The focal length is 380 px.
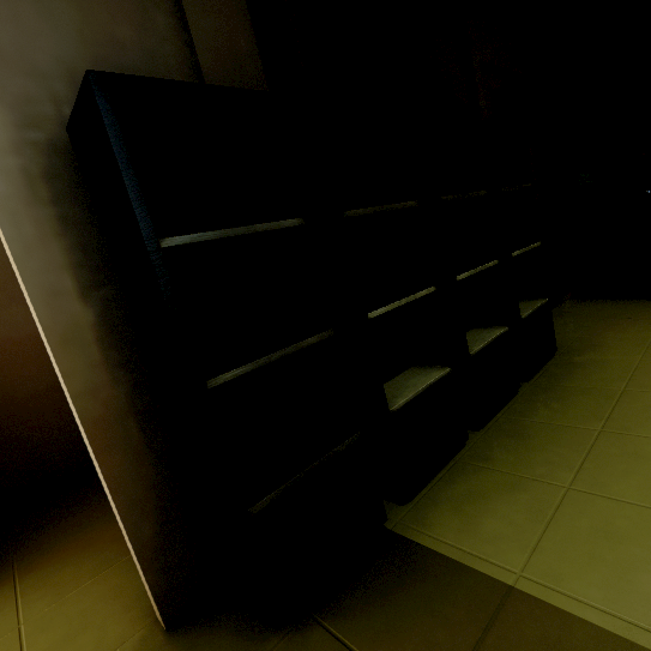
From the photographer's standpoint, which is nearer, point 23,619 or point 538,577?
point 538,577

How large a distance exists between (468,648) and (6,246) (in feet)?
5.72

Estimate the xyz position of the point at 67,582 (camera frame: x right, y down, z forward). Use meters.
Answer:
(-1.19, 1.19, 1.77)

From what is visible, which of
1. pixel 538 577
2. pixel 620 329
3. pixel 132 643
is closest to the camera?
pixel 538 577

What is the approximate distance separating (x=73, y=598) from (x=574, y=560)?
1.99 m

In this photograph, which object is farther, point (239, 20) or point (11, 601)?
point (11, 601)

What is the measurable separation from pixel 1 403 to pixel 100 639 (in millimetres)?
2028

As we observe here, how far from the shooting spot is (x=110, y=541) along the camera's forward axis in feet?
6.58

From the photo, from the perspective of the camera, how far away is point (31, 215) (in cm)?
117

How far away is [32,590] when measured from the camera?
178cm

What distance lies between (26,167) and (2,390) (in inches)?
89.0

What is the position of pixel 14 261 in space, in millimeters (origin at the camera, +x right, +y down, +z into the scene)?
(-891, -179, 1141)

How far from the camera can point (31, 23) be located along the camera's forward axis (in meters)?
1.20

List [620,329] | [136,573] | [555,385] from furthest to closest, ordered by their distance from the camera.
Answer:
[620,329], [555,385], [136,573]

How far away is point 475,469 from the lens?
70.4 inches

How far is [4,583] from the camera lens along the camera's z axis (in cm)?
189

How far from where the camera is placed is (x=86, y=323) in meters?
1.25

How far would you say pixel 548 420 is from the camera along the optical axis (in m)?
2.04

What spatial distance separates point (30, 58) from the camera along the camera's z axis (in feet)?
3.91

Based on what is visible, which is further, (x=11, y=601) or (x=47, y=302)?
(x=11, y=601)

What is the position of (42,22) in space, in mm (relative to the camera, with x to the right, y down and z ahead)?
(-850, -911, 1217)

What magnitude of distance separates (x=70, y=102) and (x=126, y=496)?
1.28 meters

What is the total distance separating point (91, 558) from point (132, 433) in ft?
3.63
